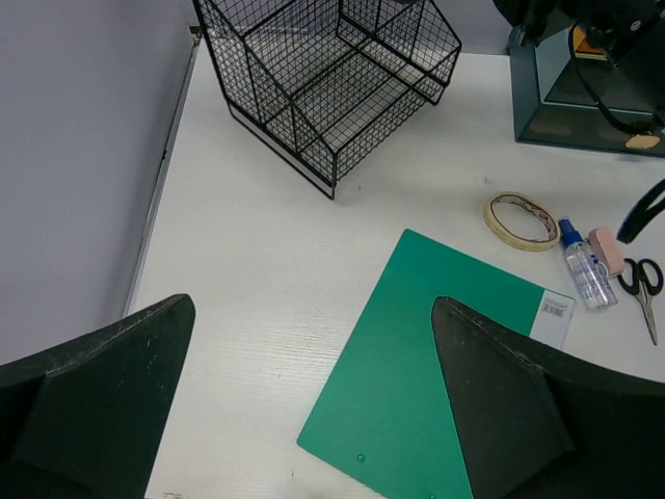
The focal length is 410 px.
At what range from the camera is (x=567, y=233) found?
54.7 cm

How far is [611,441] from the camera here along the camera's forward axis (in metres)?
0.06

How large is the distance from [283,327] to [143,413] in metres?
0.41

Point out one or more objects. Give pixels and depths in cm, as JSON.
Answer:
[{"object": "pink eraser", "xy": [605, 251], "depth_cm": 51.9}, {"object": "small white barcode sticker", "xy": [556, 306], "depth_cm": 51.9}, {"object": "blue cap", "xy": [569, 234], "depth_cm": 54.5}]

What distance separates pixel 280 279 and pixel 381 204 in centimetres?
18.1

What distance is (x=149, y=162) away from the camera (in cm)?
60.8

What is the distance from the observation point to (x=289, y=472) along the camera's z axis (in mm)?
458

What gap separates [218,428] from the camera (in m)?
0.48

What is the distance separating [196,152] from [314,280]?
276mm

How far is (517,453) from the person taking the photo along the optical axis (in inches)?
3.28

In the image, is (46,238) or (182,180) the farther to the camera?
(182,180)

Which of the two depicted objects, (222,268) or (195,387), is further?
(222,268)

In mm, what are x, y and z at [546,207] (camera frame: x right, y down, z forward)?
(314, -70, 581)

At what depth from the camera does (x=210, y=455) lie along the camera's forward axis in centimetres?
46.5

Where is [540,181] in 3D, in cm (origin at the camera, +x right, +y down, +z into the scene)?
(31.5, -11.1, 59.7)

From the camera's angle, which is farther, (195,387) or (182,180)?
(182,180)

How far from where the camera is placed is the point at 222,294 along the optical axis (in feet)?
1.76

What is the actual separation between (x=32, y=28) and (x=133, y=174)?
0.716ft
